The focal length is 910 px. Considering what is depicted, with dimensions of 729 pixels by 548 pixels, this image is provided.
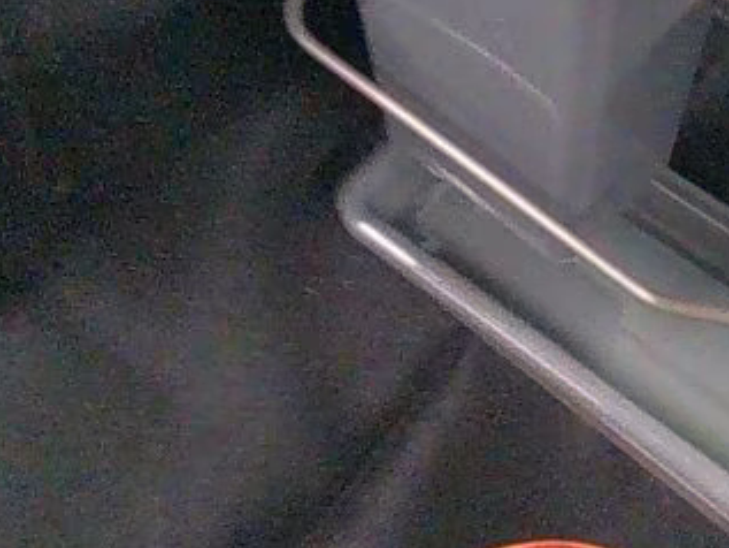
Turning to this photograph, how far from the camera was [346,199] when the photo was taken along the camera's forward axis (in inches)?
9.60

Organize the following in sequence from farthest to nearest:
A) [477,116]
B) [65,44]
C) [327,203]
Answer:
[65,44], [327,203], [477,116]

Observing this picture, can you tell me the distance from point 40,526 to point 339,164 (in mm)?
126

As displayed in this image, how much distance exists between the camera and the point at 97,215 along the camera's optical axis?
0.898 ft

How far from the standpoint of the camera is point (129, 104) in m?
0.29

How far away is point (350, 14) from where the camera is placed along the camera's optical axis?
11.55 inches

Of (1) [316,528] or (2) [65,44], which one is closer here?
(1) [316,528]

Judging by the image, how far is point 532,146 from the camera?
0.17 metres

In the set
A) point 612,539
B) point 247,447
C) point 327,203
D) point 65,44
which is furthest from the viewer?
point 65,44

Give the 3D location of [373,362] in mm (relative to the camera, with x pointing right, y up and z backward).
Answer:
(3, -24, -244)

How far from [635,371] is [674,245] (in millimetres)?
39

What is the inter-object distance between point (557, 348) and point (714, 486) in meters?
0.05

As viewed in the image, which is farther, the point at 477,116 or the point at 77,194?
the point at 77,194

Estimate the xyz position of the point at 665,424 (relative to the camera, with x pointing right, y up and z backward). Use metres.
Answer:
(0.076, -0.038, -0.220)

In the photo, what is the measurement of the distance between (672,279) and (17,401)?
0.588ft

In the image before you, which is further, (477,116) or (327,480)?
(327,480)

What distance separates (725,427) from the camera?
21.7 centimetres

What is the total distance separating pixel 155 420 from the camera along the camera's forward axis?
247 millimetres

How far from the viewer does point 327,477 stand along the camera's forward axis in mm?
234

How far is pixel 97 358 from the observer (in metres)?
0.26

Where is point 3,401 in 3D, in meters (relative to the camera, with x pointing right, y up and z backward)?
(-0.096, -0.035, -0.255)

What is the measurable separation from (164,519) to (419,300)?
0.285ft

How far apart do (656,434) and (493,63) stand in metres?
0.10
